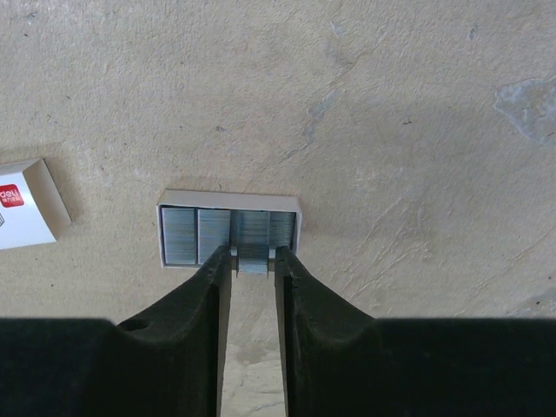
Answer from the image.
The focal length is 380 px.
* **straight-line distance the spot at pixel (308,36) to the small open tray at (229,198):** 6.5 centimetres
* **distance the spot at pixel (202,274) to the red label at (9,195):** 8.2 centimetres
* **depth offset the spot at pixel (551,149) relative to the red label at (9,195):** 2.2 centimetres
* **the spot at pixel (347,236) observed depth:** 16.6 centimetres
